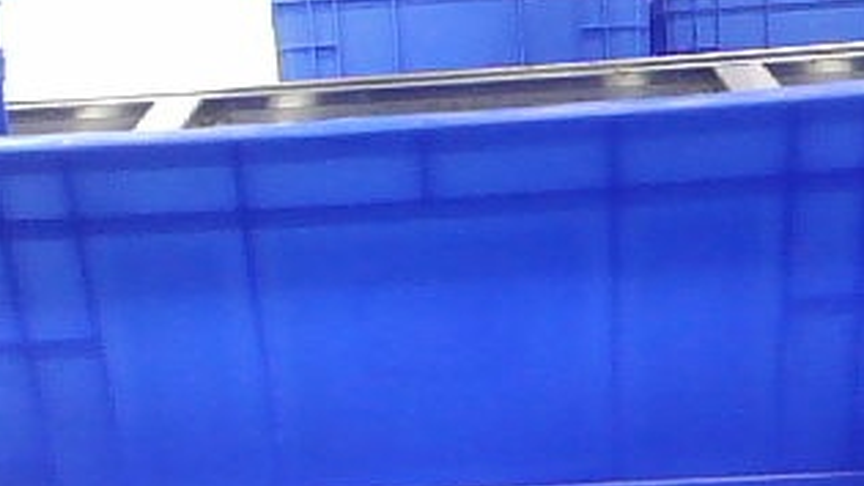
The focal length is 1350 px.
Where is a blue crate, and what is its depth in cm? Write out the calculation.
Pixel: (574, 6)
Endpoints: (275, 28), (648, 3)
Size in pixels = sqrt((648 - 275)^2 + (28 - 3)^2) = 374 px
True size ≈ 41.8 cm
Depth = focal length * true size / size in pixels = 1350 * 41.8 / 374 = 150.9 cm
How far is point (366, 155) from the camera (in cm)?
49.7
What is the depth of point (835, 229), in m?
0.504
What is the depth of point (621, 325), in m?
0.521
